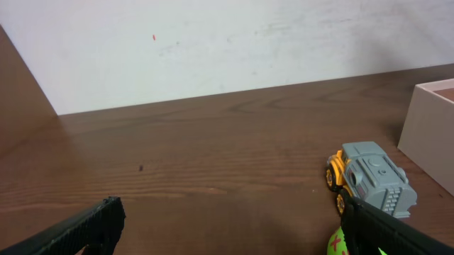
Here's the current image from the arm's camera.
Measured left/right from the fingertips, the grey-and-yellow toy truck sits 13.6 cm to the right.
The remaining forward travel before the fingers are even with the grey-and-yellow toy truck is 11.7 cm.
